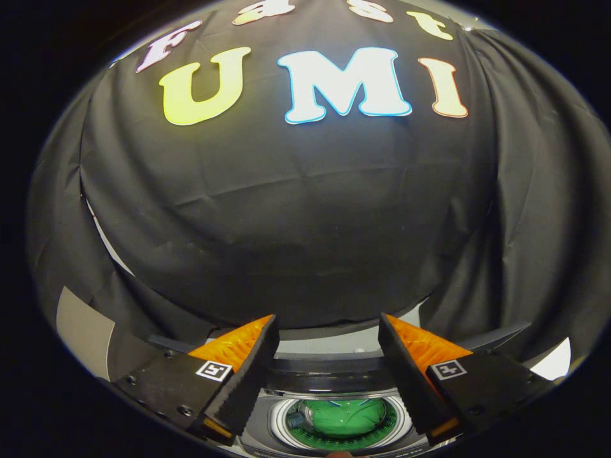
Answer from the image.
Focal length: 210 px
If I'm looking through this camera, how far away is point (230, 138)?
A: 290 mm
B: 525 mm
B
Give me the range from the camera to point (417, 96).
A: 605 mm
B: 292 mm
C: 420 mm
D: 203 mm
C
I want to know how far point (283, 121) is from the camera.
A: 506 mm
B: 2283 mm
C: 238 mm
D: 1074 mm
A
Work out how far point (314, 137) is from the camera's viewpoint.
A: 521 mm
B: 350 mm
A
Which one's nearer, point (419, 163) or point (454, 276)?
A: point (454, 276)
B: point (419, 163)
B
